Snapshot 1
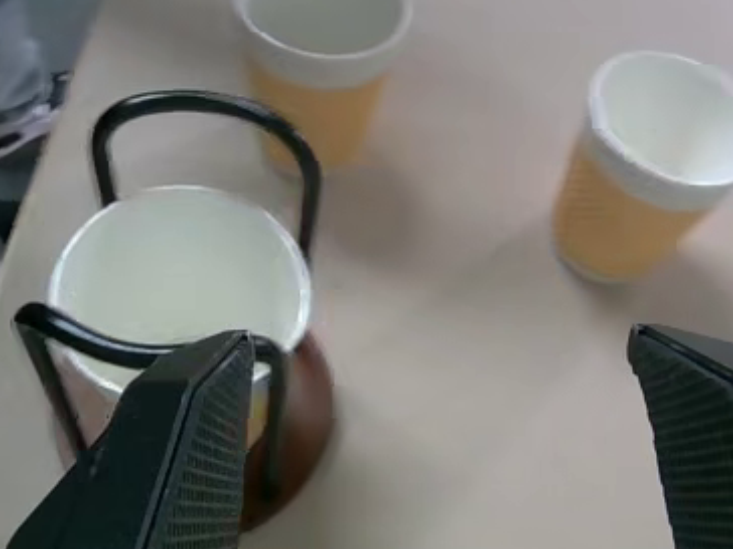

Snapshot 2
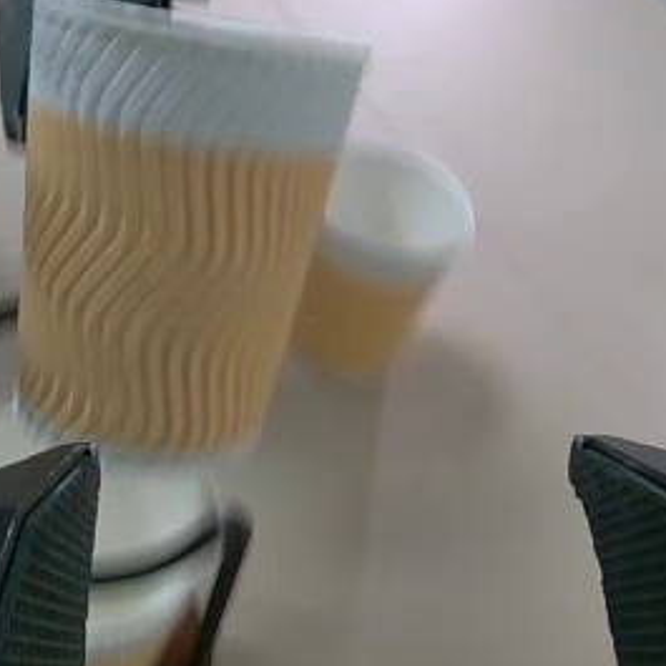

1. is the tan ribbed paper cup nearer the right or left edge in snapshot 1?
Right
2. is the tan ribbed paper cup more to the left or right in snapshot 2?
Left
